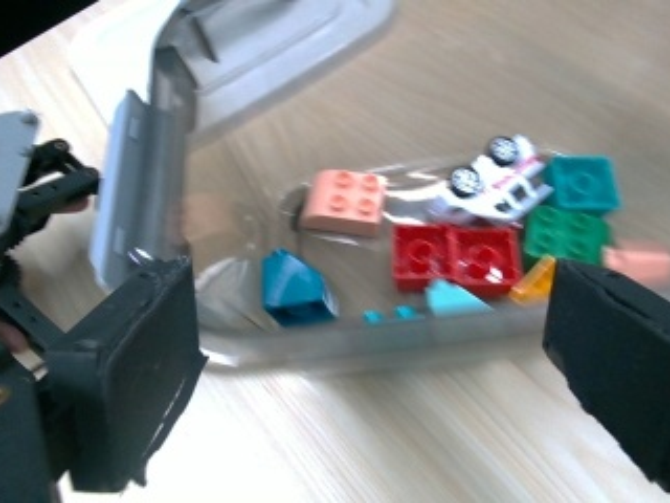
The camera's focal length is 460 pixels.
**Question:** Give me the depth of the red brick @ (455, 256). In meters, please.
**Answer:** The red brick @ (455, 256) sits about 0.237m away.

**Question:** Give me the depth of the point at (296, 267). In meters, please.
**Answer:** The point at (296, 267) sits about 0.241m away.

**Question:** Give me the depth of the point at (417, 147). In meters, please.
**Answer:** The point at (417, 147) sits about 0.304m away.

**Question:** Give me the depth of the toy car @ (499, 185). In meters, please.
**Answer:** The toy car @ (499, 185) sits about 0.236m away.

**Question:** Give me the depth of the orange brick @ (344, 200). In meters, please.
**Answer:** The orange brick @ (344, 200) sits about 0.266m away.

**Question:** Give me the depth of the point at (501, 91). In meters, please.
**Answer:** The point at (501, 91) sits about 0.319m away.

